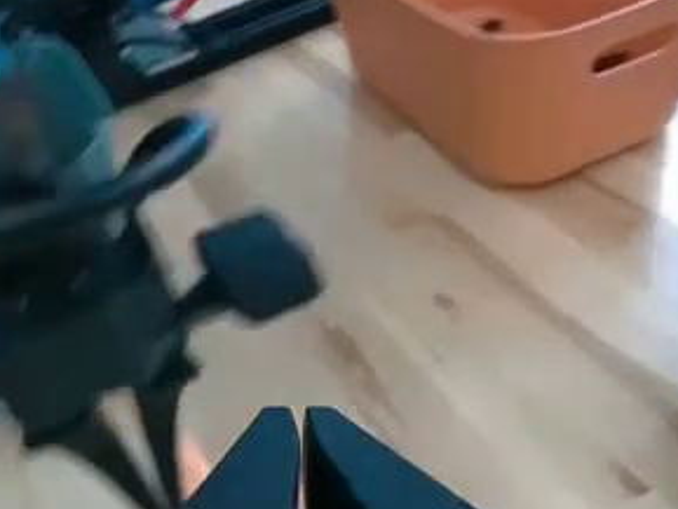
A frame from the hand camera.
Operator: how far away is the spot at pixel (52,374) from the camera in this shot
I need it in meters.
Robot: 0.234 metres.
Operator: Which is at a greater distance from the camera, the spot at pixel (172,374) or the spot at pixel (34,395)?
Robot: The spot at pixel (172,374).
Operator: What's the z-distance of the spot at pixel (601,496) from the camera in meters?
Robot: 0.362 metres.
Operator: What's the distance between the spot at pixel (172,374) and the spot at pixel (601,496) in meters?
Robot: 0.210 metres.
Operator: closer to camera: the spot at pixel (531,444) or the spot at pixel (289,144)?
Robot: The spot at pixel (531,444).
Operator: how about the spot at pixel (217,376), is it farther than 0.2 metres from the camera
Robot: Yes.
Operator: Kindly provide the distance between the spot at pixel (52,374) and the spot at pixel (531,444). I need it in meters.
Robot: 0.246 metres.
